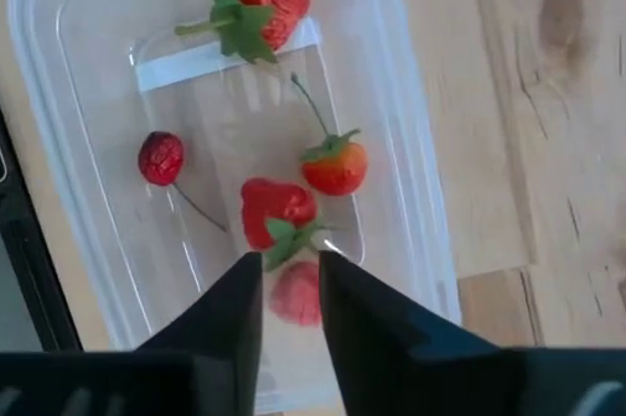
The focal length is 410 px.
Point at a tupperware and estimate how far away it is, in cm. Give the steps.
Pixel: (39, 50)
Endpoints: (52, 163), (429, 133)
Size in pixels = √((429 − 52)² + (163 − 133)²) = 378 px
True size ≈ 18.0 cm
Distance = focal length × true size ÷ size in pixels = 410 × 18.0 ÷ 378 = 19.5 cm
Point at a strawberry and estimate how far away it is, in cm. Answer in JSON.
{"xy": [278, 211], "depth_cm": 16.7}
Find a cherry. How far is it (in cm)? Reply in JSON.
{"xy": [163, 157], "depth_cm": 17.6}
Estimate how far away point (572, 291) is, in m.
0.186
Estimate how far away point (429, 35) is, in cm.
17.3
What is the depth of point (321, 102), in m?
0.182
